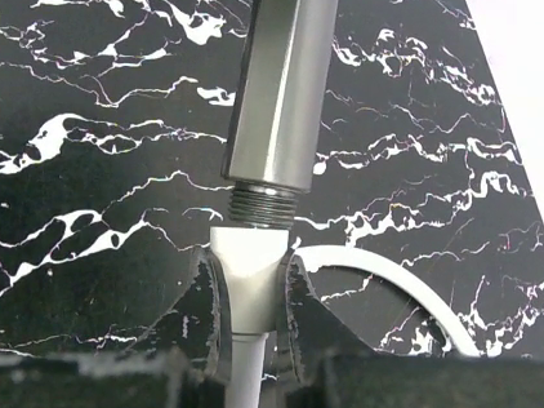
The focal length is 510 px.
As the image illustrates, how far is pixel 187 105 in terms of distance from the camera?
32.5 cm

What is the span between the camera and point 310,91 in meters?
0.142

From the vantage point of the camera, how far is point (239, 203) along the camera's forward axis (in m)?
0.142

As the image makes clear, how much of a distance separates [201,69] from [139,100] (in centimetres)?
5.6

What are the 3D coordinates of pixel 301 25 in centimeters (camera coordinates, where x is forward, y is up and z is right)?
(13.9, 4.9, 0.8)

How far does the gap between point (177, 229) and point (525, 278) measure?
15.52 inches

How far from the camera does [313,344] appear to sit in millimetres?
81

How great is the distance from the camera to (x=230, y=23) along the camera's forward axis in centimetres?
36.8

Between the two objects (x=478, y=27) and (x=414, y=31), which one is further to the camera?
(x=478, y=27)

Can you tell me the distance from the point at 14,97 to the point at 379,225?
27.5cm

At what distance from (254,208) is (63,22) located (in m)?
0.216

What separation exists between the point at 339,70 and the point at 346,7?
7.6 cm

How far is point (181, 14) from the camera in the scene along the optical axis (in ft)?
1.121

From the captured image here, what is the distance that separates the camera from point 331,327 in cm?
8.8

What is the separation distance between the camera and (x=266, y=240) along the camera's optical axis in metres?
0.137

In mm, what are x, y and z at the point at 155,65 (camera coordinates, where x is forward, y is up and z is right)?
(318, 88, -74)

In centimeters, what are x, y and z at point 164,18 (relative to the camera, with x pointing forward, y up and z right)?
(33.2, 12.3, -7.2)

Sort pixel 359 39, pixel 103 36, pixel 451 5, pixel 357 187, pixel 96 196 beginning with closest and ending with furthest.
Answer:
1. pixel 96 196
2. pixel 103 36
3. pixel 357 187
4. pixel 359 39
5. pixel 451 5

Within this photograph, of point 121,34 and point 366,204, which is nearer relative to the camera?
point 121,34

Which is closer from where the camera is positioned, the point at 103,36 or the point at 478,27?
the point at 103,36

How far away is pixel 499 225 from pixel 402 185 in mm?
150

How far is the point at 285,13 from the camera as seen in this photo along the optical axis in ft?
0.455

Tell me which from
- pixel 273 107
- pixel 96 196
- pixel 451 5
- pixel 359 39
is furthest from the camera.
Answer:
pixel 451 5
